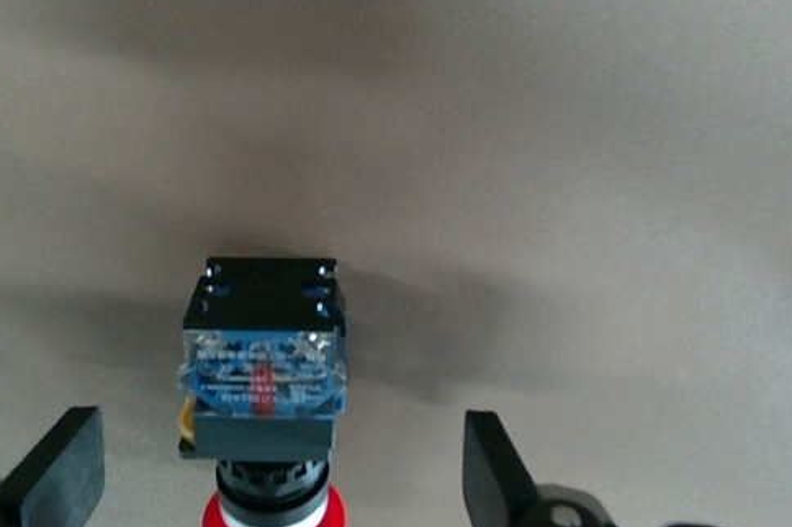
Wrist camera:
Input: distance from camera to the red button at x=265, y=441 (mm)?
Output: 144 mm
Input: Measure the sideways offset of the red button at x=265, y=441 from the jaws. Use mm.
Output: Left by 4 mm
